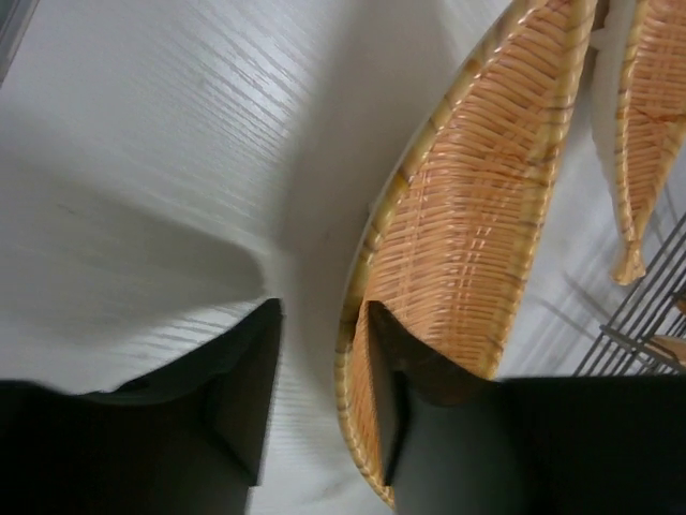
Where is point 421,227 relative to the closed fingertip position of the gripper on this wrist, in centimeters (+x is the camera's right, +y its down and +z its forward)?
(3.8, -3.1, 2.5)

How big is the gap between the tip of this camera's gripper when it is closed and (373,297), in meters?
0.028

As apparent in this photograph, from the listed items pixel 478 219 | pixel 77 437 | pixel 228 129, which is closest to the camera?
pixel 77 437

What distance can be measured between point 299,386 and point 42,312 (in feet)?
0.344

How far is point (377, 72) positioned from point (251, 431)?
11.7cm

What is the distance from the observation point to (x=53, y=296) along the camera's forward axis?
114mm

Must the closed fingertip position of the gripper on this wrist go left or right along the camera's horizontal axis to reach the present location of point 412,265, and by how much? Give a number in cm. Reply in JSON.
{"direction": "right", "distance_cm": 3.5}

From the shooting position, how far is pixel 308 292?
0.544ft

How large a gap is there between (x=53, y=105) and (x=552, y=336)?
13.60 inches

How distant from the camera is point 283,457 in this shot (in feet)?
0.668

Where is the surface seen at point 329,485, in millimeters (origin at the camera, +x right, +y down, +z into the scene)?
(-9, 127, 239)

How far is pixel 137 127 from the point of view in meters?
0.108

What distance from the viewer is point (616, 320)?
40.2 cm

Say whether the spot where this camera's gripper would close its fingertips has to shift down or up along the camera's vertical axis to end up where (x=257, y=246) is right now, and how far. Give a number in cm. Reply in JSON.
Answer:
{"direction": "up", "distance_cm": 2.2}

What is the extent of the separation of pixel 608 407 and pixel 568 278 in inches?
11.99

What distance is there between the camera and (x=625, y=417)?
0.032 metres

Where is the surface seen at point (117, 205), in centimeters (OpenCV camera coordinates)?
(-6.2, -1.6, 11.3)

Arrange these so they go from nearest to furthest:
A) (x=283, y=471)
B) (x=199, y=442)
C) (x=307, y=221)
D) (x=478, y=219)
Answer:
(x=199, y=442) < (x=307, y=221) < (x=478, y=219) < (x=283, y=471)

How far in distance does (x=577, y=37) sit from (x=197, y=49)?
0.108m

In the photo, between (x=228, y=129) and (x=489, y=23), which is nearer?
(x=228, y=129)

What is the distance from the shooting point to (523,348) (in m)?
0.311

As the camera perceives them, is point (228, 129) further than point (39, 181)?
Yes

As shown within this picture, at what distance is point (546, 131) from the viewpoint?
151mm

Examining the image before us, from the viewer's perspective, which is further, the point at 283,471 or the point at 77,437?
the point at 283,471

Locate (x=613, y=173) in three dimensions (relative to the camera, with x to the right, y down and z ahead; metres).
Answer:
(0.120, -0.040, 0.185)

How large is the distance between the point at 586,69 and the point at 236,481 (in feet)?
0.727

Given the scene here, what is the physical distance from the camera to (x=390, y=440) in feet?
0.274
